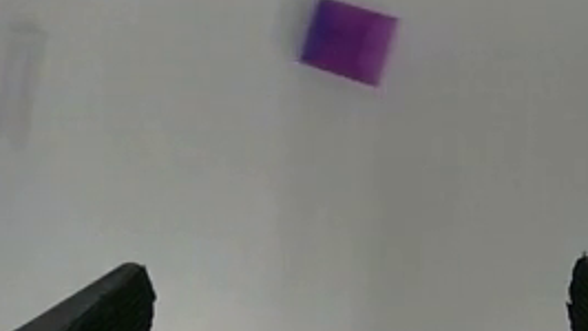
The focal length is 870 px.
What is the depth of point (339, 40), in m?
0.317
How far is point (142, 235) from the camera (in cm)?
32.0
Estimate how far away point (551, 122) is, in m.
0.331
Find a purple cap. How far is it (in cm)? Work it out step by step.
Location: (352, 40)
Opposite edges: (303, 26), (387, 53)
Apparent size = √((387 - 303)² + (53 - 26)²) = 88 px
True size ≈ 3.3 cm
Distance from the camera = focal length · true size / apparent size = 870 · 3.3 / 88 = 32.6 cm
